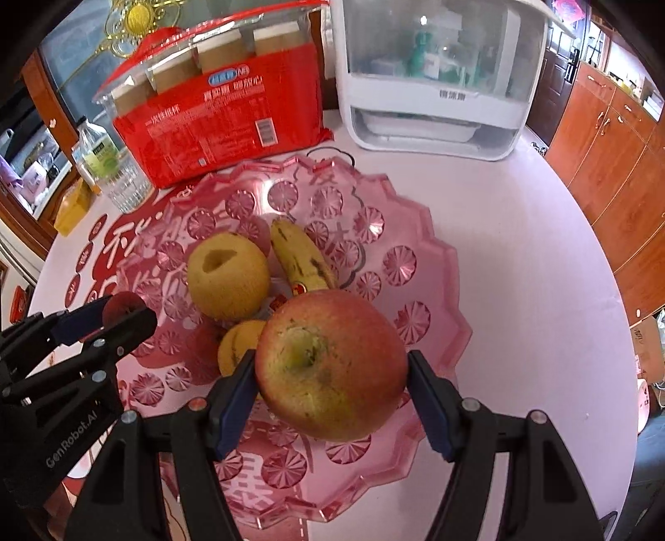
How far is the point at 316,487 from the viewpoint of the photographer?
10.0 centimetres

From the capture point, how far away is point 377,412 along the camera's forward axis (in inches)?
3.35

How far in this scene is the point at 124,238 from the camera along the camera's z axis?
28.4cm

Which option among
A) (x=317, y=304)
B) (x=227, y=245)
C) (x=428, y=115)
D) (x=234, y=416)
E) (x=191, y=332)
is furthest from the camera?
(x=428, y=115)

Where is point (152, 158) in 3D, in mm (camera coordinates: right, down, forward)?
(-253, -179, 255)

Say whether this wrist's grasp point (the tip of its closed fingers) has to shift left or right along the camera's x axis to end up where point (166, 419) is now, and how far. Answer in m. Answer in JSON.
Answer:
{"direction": "left", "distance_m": 0.060}

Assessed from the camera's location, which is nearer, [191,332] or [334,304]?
[334,304]

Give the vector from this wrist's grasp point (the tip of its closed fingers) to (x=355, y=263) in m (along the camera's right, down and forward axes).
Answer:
(0.016, -0.055, 0.074)

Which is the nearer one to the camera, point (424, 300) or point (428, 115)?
point (424, 300)

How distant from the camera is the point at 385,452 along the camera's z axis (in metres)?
0.105

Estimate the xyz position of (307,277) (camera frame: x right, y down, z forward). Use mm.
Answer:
(-18, -6, 174)

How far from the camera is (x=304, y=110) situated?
0.263 metres

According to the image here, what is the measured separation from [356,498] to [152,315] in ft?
0.486

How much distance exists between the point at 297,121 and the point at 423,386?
320 millimetres

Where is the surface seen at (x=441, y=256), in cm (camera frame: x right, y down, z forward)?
(6.8, -1.8, 14.9)

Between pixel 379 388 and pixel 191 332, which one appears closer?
pixel 379 388

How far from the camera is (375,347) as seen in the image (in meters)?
0.089

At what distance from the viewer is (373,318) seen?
0.097 m

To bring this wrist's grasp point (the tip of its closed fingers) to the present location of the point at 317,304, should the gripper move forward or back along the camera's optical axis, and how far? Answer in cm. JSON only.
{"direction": "back", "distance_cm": 3.2}

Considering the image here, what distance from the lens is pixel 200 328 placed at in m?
0.174

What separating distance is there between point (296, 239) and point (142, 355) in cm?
16.0

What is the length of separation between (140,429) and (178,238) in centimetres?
19.0

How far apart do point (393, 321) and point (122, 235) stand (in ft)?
1.318

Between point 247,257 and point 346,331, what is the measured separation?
11.2 cm

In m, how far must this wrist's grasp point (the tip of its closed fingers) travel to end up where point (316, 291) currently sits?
0.043

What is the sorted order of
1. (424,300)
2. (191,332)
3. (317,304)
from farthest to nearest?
(191,332) > (424,300) > (317,304)

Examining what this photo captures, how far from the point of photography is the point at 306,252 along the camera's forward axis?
18.5cm
